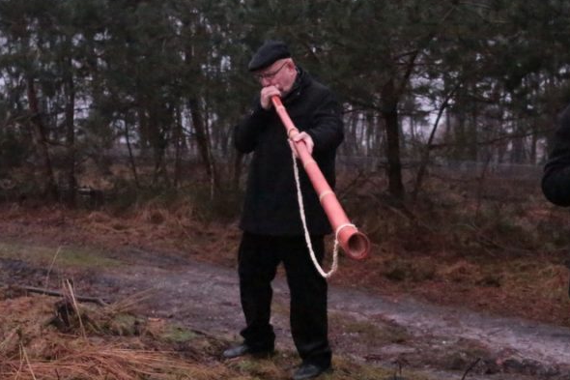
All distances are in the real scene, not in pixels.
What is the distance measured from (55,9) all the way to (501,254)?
8.13 meters

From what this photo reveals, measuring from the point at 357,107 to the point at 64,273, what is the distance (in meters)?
3.93

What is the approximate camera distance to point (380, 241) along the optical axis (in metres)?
10.5

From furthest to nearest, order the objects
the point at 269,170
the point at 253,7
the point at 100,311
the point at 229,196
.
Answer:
the point at 229,196, the point at 253,7, the point at 100,311, the point at 269,170

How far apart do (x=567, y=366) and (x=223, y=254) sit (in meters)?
5.63

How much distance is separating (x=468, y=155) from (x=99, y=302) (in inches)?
226

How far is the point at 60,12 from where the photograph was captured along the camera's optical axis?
1383cm

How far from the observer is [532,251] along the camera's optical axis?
32.6 ft

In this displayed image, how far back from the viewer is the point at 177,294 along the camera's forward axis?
7844 millimetres

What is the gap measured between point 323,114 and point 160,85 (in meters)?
9.19

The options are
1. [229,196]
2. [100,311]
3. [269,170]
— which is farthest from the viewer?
[229,196]

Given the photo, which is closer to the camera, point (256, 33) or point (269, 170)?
point (269, 170)

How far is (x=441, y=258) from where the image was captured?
999 cm

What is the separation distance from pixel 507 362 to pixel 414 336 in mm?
947

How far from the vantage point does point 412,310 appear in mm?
7664

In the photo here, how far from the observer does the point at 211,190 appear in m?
13.0

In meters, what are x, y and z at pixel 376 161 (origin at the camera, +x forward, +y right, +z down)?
(11.14, 1.19, -0.36)

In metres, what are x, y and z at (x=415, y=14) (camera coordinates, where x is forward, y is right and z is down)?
(8.88, 1.36, -1.82)

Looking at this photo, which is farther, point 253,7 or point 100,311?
point 253,7

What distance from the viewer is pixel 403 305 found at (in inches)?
312

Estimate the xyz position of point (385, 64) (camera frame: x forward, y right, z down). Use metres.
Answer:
(9.44, 1.11, -1.38)

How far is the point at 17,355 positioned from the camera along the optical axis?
15.2 ft

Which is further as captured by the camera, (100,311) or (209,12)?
(209,12)
